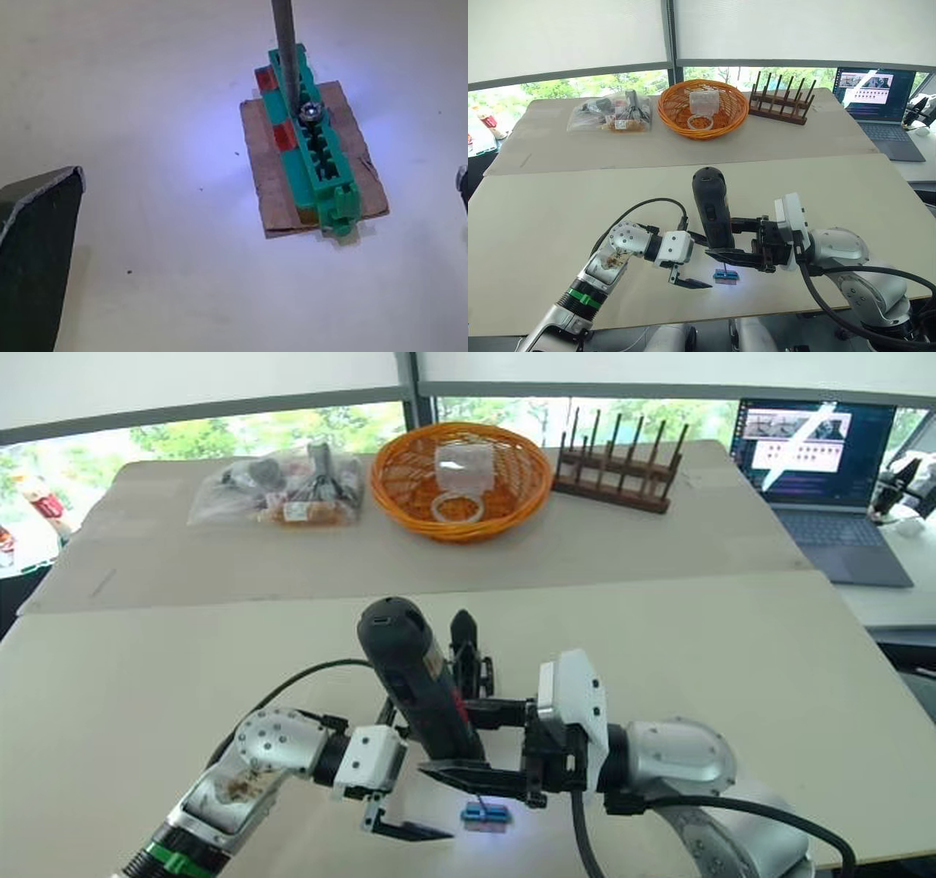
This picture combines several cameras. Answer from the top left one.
For the point at <371, 51> and the tiny green-and-brown block near <310, 148>, whose distance to the camera is larger?
=> the point at <371, 51>
What depth would a depth sensor at the camera report for the point at <294, 259>?
=> about 12.6 cm
Between the point at <87, 56> and the point at <398, 280>, which is nearer the lens?
=> the point at <398, 280>
Please identify which of the point at <85, 40> and the point at <306, 338> is nearest the camera.
=> the point at <306, 338>
I want to know how far the point at <69, 42> is from the camera.
=> about 18.3 cm
Straight-line distance, the point at <306, 338> to the tiny green-and-brown block near <310, 148>?
=> about 4.1 cm
